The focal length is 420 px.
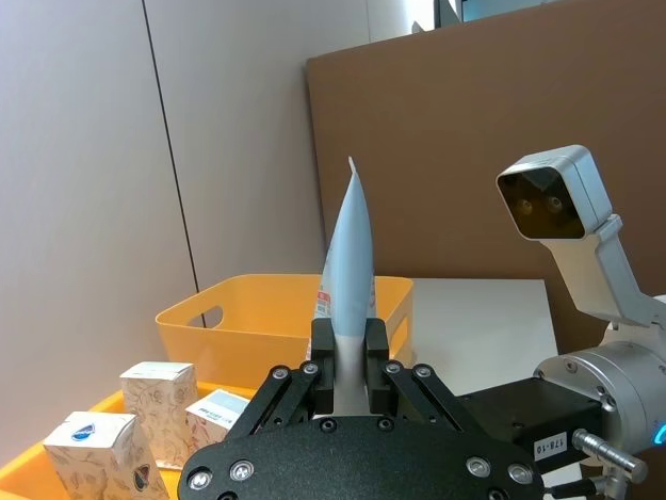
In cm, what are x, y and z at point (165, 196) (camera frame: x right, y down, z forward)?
(-23.5, -7.5, 58.7)

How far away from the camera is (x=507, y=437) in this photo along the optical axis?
0.179 meters

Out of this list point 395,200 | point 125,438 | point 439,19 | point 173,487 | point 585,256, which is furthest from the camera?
point 439,19

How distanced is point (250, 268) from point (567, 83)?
2.096 feet

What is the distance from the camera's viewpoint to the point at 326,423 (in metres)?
0.133

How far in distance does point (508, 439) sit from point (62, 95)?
20.64 inches

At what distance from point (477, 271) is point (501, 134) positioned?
0.277 meters

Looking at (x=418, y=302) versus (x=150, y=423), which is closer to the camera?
(x=150, y=423)

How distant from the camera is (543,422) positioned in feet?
0.623

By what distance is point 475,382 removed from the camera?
1.714 feet

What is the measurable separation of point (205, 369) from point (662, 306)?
440 millimetres

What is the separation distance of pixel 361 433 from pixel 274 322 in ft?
1.832

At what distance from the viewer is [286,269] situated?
35.03 inches

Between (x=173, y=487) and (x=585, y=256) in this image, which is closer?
(x=585, y=256)

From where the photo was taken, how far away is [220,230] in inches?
27.28

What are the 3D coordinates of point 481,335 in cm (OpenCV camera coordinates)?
(22.8, 13.1, 64.3)

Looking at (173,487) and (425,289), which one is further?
(425,289)

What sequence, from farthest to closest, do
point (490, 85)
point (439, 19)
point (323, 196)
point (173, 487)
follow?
point (439, 19) > point (323, 196) > point (490, 85) > point (173, 487)

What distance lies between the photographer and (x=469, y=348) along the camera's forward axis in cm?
61.0

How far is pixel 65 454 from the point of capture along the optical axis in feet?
1.031

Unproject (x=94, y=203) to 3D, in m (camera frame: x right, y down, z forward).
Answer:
(-0.279, -0.055, 0.487)

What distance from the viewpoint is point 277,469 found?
0.117 m

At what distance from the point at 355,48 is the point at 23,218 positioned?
2.260 feet
